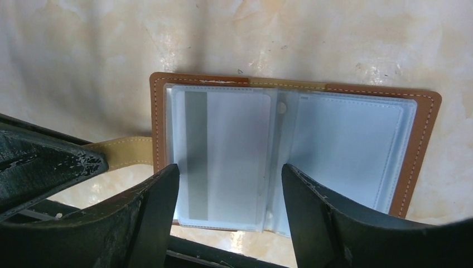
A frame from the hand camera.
The distance separating the card holder @ 242,130 from the fingertips is 25 mm.
